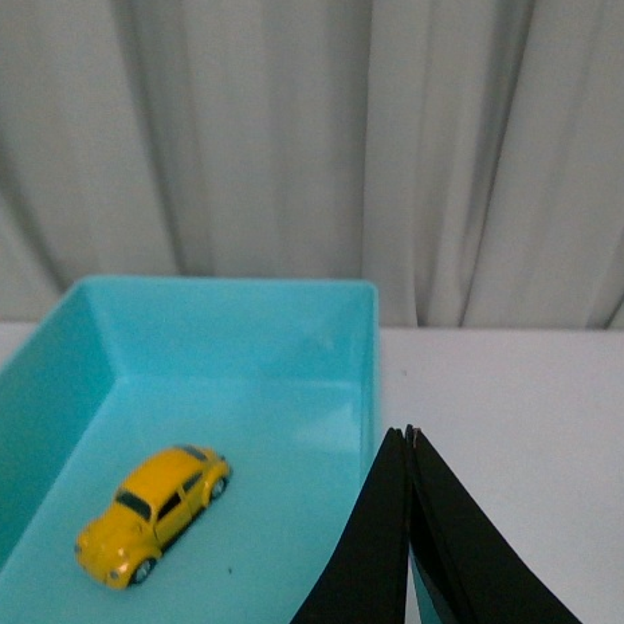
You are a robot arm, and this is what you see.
Measured across, the yellow beetle toy comes to 47 mm.
